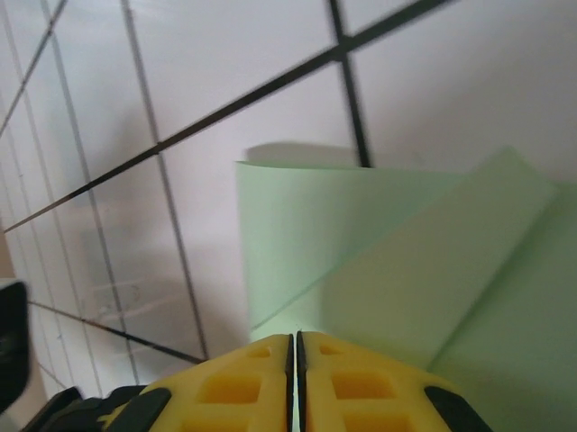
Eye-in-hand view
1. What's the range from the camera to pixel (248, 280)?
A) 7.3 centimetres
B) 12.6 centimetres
B
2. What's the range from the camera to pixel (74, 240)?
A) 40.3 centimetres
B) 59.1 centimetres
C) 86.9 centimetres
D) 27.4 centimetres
D
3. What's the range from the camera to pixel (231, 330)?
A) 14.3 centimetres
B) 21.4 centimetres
A
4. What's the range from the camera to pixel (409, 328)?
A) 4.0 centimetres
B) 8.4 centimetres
B
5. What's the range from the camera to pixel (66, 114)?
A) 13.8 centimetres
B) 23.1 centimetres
B
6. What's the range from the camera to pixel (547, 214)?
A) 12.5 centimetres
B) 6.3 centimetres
B
